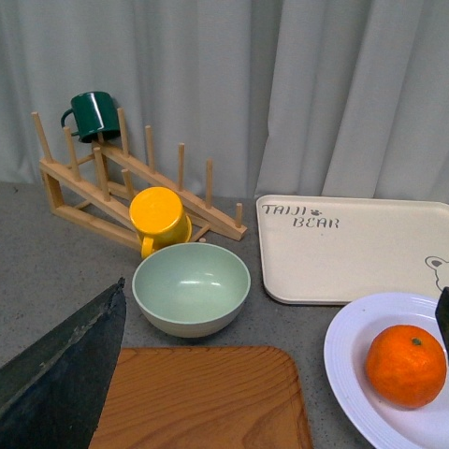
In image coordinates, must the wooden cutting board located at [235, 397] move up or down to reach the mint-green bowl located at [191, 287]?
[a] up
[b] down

[a]

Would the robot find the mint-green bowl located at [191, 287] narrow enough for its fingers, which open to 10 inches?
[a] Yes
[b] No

[a]

